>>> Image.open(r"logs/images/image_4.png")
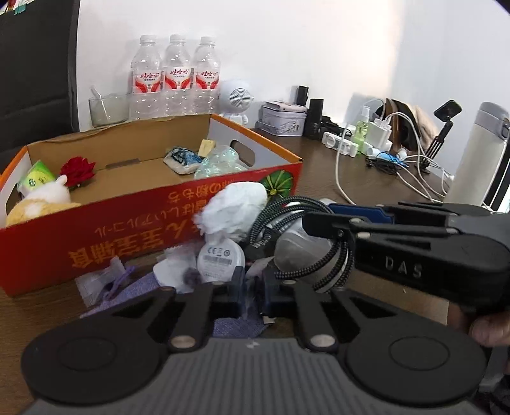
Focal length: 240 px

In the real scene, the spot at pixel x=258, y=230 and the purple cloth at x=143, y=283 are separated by 9.9 cm, point to point.
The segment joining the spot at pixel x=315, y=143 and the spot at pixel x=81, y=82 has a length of 56.0 cm.
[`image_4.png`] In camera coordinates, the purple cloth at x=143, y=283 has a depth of 16.1 cm.
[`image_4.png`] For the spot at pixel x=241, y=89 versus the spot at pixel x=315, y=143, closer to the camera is the spot at pixel x=241, y=89.
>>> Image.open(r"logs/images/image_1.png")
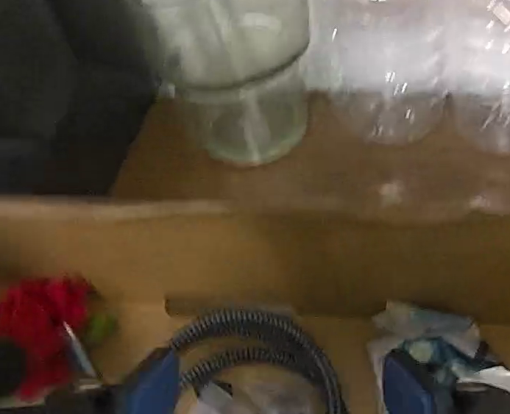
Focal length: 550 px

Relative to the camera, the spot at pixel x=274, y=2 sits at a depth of 23.4 cm.
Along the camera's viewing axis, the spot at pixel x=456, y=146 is 27.4 cm out.
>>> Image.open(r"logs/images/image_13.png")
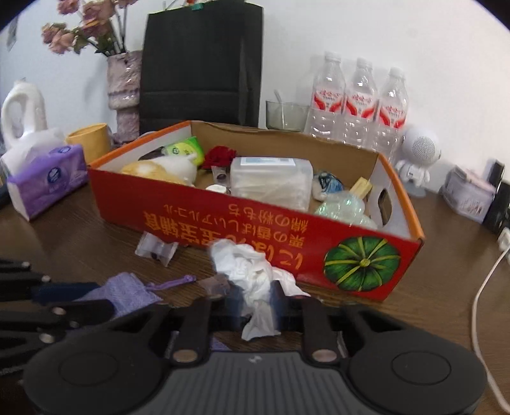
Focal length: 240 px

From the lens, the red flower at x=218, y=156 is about 35.5 cm away.
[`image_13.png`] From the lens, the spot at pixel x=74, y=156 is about 28.8 cm away.
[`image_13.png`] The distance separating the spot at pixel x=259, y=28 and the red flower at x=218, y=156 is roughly 30.9 cm.
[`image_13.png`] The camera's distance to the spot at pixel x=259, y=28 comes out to 35.9 cm.
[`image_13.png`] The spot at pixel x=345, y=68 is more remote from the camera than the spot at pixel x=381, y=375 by 32.2 cm.
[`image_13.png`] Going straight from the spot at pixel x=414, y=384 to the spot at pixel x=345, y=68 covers 50.3 cm.
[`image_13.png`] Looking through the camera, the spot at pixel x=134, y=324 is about 7.1 cm away.
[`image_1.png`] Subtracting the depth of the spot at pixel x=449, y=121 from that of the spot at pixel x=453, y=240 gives -11.4 cm.
